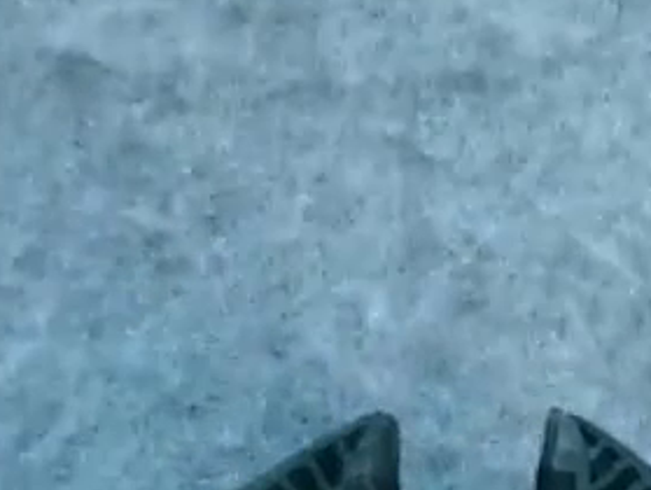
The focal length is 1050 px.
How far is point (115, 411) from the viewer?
0.539 feet

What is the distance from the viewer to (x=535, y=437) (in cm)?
14.5

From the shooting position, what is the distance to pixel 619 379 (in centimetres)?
14.3

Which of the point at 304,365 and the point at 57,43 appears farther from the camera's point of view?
the point at 57,43

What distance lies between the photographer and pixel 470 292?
0.15 m

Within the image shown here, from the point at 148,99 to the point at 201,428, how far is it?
5.6 centimetres

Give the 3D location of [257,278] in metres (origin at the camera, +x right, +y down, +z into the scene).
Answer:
(-0.010, 0.005, 0.164)

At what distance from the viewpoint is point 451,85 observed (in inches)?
6.48

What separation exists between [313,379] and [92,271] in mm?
41

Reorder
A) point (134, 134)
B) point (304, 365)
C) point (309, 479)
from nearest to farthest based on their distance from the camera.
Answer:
point (309, 479), point (304, 365), point (134, 134)

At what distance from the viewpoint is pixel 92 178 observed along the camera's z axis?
0.586ft

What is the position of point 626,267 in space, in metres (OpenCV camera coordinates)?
(0.043, 0.003, 0.148)

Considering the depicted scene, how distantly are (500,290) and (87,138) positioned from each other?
0.07 m

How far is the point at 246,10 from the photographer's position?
180 millimetres

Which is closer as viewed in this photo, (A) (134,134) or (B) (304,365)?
(B) (304,365)

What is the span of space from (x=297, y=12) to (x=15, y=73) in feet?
0.17

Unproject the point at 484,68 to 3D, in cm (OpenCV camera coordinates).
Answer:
(2.5, -2.8, 16.4)

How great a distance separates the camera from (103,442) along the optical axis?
163 mm

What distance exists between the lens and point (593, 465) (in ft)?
0.37

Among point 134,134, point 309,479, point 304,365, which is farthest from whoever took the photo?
point 134,134

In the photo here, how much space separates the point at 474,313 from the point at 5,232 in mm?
79

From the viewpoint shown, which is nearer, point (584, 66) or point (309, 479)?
point (309, 479)
